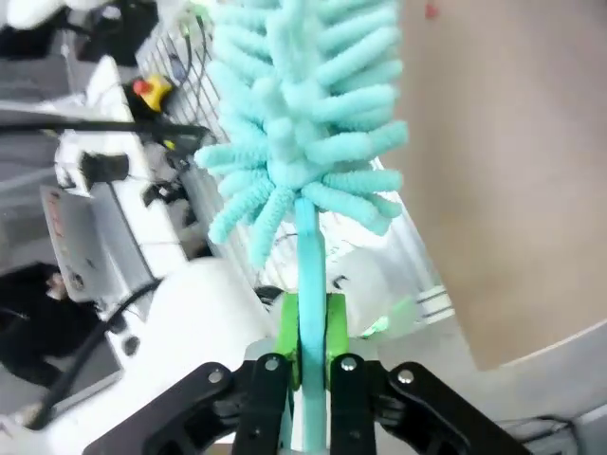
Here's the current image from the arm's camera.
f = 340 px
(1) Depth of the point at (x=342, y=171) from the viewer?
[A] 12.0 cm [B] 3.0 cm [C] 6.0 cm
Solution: A
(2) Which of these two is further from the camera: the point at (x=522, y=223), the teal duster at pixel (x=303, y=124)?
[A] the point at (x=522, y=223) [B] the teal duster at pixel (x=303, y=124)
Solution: A
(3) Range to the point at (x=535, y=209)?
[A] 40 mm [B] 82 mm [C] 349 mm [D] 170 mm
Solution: C
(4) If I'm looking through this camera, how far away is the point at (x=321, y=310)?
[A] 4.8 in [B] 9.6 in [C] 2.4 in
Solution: A
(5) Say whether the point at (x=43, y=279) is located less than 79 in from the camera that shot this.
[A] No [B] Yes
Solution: B
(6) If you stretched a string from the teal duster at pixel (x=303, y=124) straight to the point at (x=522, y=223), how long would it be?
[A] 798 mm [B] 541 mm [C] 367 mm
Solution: C
